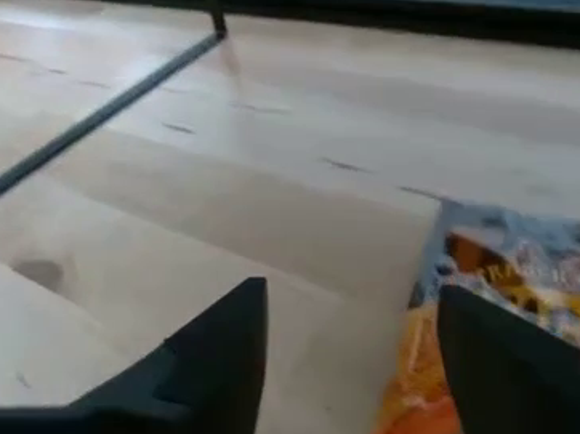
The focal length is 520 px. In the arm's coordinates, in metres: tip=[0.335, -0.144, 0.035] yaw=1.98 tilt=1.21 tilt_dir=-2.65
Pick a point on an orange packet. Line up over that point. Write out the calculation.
Orange packet: at (563, 316)
Where the gripper would land: (379, 391)
Error right in the image ~ 0.054 m
Error up in the image ~ 0.021 m
Image right, in the arm's axes = (cos(yaw), sin(yaw)) = (cos(1.98), sin(1.98)) = (-0.398, 0.917)
Image up, in the arm's axes = (-sin(yaw), cos(yaw)) = (-0.917, -0.398)
Move = error right * image right + error up * image up = 0.054 * (-0.398, 0.917) + 0.021 * (-0.917, -0.398) = (-0.041, 0.041) m
Target = tip + move = (0.335, -0.144) + (-0.041, 0.041) = (0.294, -0.103) m
Length of the move = sqrt((-0.041)**2 + 0.041**2) = 0.058 m
Lined up to begin with (within 0.02 m)? 0.058 >= 0.02, so no
